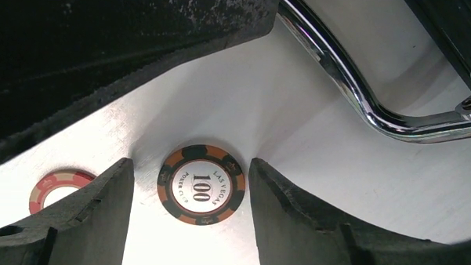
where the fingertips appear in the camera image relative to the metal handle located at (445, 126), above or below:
below
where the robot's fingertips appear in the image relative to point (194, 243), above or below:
above
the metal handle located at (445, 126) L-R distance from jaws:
0.091 m right
